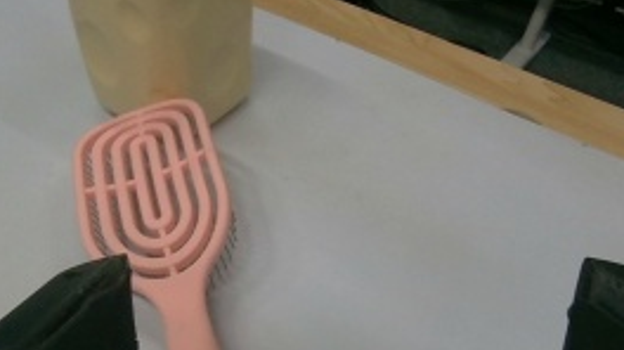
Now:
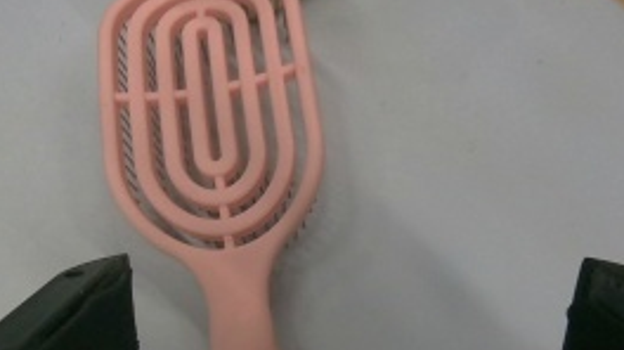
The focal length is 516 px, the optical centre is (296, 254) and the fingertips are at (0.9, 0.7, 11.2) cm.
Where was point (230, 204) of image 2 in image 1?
[171, 245]
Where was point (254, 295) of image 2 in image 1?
[196, 307]
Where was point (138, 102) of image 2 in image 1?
[101, 192]
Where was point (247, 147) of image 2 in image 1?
[178, 208]
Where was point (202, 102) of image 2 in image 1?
[145, 185]
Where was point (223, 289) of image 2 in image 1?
[173, 306]
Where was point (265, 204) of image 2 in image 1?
[195, 240]
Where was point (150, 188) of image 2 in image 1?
[113, 243]
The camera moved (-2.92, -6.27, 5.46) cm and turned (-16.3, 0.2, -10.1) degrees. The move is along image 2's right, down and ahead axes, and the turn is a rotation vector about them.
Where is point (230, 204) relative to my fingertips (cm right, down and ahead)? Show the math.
In image 1: (171, 245)
Lens distortion: small
Corrected for the turn = (171, 245) rotated by (16.3, -0.2, 10.1) degrees = (180, 70)
Parallax in y = 70 - 204 = -134 px
Pixels from centre = 70 - 254 = -184 px
Depth = (focal length · move down - pixels from centre · move ahead) / parallax = (516 · (-6.27) - (-184) · 5.46) / (-134) = (-3235.32 - (-1004.64)) / (-134) = -2230.68 / (-134) = 16.6 cm
Right of the camera = (x - centre x) · depth / focal length = (230 - 296) · 16.6 / 516 = -2.1 cm
Down from the camera = (y - centre y) · depth / focal length = (204 - 254) · 16.6 / 516 = -1.6 cm
Offset = (right, down, depth) - fingertips = (-2.1, -1.6, 16.6) - (0.9, 0.7, 11.2) = (-3.0, -2.3, 5.4) cm
Between the fingers? no
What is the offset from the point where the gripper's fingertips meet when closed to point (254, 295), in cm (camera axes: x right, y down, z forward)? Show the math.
In image 1: (196, 307)
Lens distortion: small
Corrected for the turn = (196, 307) rotated by (16.3, -0.2, 10.1) degrees = (198, 141)
Parallax in y = 141 - 295 = -154 px
Pixels from centre = 141 - 254 = -113 px
Depth = (focal length · move down - pixels from centre · move ahead) / parallax = (516 · (-6.27) - (-113) · 5.46) / (-154) = (-3235.32 - (-616.98)) / (-154) = -2618.34 / (-154) = 17.0 cm
Right of the camera = (x - centre x) · depth / focal length = (254 - 296) · 17.0 / 516 = -1.4 cm
Down from the camera = (y - centre y) · depth / focal length = (295 - 254) · 17.0 / 516 = 1.4 cm
Offset = (right, down, depth) - fingertips = (-1.4, 1.4, 17.0) - (0.9, 0.7, 11.2) = (-2.3, 0.7, 5.8) cm
Between the fingers? no
